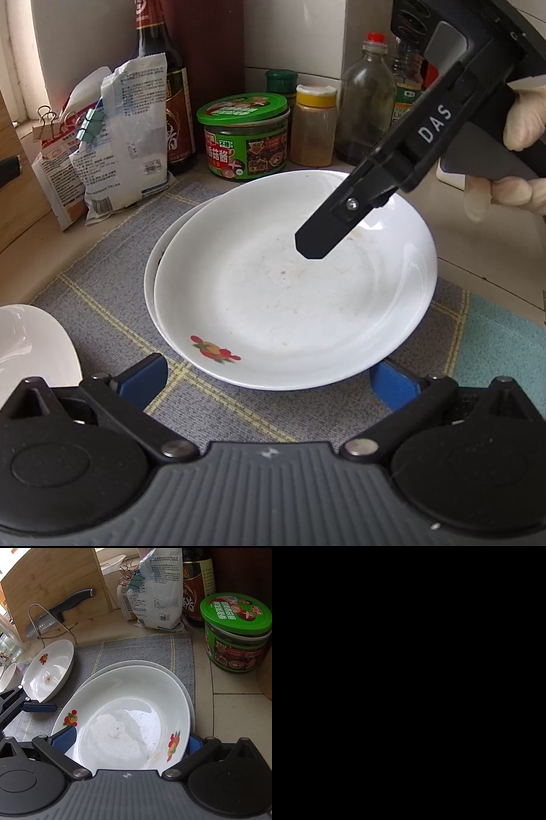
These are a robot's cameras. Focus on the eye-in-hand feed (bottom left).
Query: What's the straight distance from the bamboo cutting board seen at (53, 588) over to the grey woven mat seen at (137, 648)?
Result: About 9.5 inches.
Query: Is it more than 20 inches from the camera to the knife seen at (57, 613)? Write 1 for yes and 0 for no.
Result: 0
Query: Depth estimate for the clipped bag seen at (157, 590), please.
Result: The depth is 8.3 inches.
